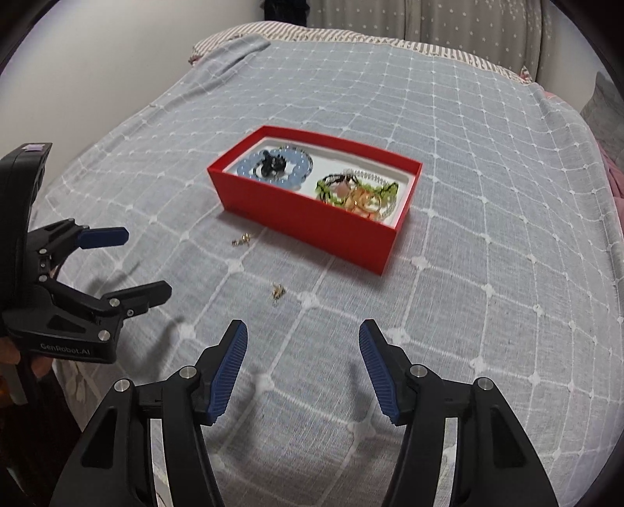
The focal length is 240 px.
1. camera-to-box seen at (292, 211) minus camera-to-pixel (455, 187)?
-6.2 cm
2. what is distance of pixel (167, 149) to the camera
35.8 cm
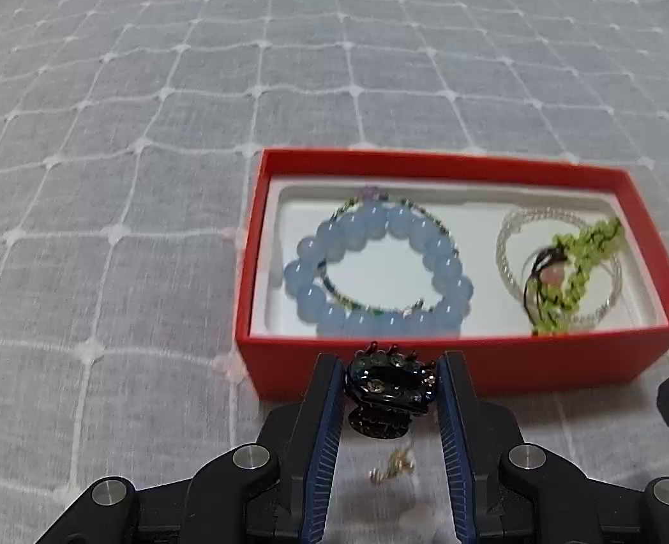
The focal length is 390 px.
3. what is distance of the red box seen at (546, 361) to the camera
16.2 cm
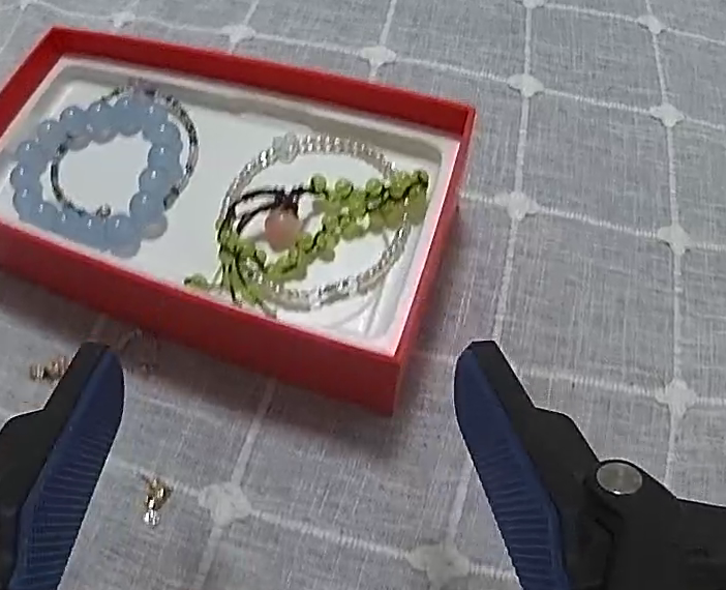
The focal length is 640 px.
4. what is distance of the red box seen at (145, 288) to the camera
18.2 cm
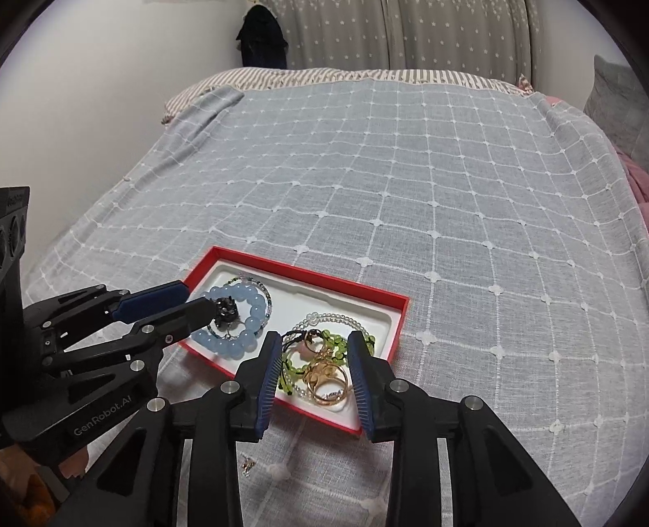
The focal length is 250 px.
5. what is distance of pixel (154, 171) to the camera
57.8 cm
